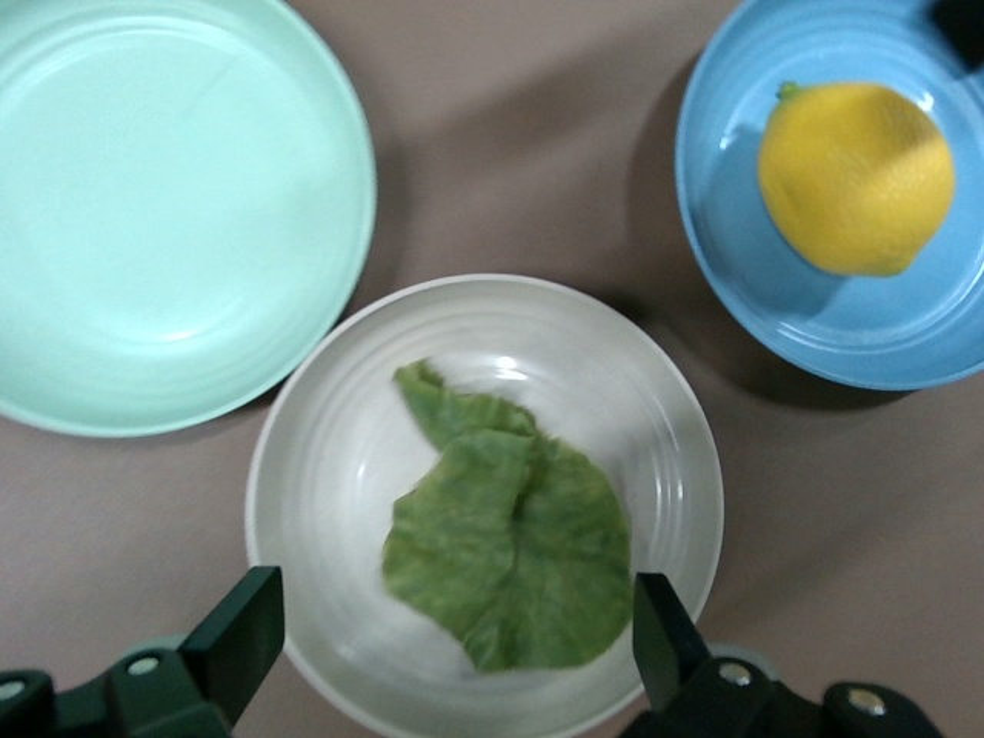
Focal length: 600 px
Operator: How far away along the pointing direction is the blue plate near (907, 331) from the gripper fingertips (cm)?
Robot: ~12 centimetres
Operator: Checking alignment with the lemon: does the arm go left or right?
Robot: right
Operator: Report the horizontal and vertical correction that brings the gripper in line with the blue plate near (907, 331). (Unit: cm)
Robot: right by 20 centimetres, then up by 7 centimetres
Operator: Robot self-check: advance 10 centimetres in gripper direction; still short of the lemon? True or false?
Robot: false
